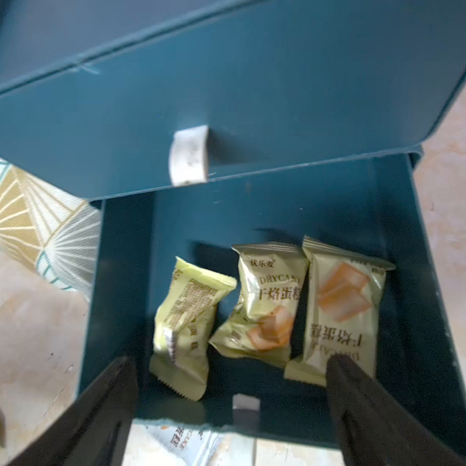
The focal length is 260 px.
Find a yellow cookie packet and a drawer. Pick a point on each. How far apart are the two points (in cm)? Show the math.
Yellow cookie packet: pixel (185, 314), depth ~ 17.0 cm
Drawer: pixel (348, 202), depth ~ 18.6 cm
Gap across the image ~ 13.3 cm
Depth gap = 18.6 - 17.0 = 1.6 cm
Distance = sqrt(gap across the image**2 + depth gap**2) = sqrt(13.3**2 + 1.6**2) = 13.4 cm
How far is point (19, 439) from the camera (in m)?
0.30
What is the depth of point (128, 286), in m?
0.19
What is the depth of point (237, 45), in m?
0.08
